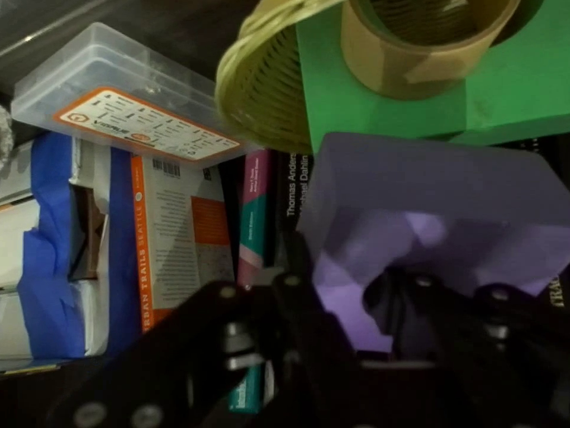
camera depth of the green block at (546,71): 20 cm
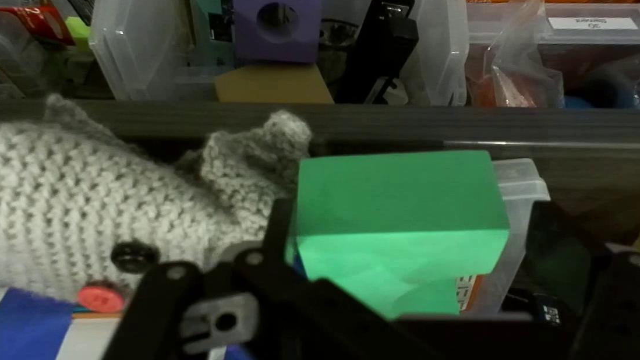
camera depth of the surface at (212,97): 44 cm
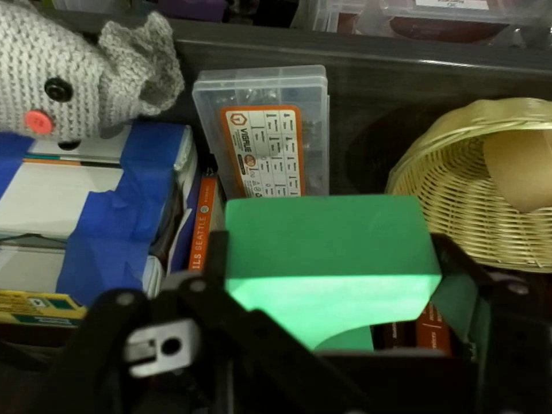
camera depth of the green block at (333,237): 15 cm
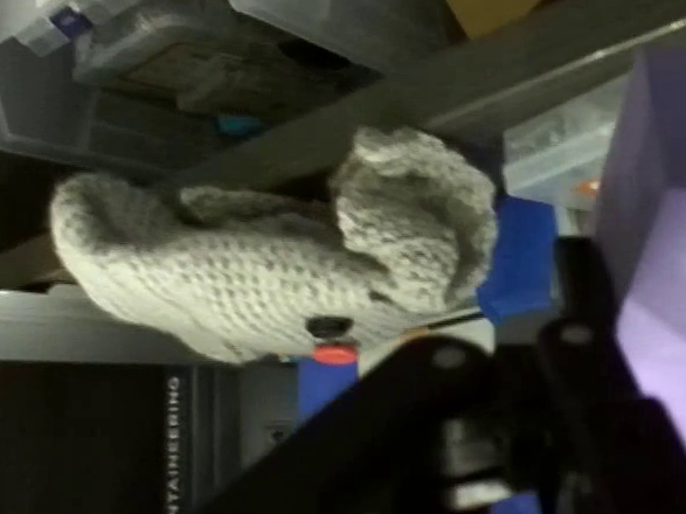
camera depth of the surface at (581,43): 26 cm
